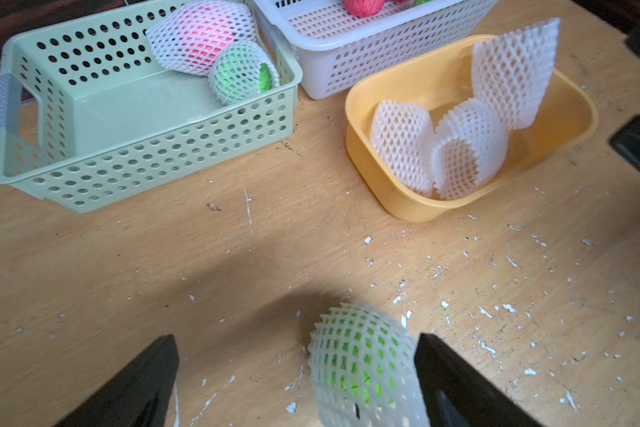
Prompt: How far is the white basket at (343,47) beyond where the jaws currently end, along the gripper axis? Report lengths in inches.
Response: 9.5

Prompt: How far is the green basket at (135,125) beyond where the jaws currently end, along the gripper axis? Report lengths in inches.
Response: 11.2

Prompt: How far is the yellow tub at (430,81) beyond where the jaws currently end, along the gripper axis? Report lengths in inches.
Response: 11.6

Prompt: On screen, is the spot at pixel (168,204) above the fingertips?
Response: yes

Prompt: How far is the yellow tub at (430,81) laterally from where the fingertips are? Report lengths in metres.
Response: 0.180 right

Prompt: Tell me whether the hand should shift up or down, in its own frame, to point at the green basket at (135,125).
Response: up

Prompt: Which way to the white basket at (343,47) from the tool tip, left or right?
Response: right

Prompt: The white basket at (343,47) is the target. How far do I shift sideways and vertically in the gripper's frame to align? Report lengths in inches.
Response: 2.1 right; 4.3 up

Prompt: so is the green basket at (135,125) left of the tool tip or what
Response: yes

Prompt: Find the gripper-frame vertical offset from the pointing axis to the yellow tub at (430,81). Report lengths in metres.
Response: 0.076 up

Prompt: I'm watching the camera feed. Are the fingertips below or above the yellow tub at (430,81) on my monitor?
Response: below

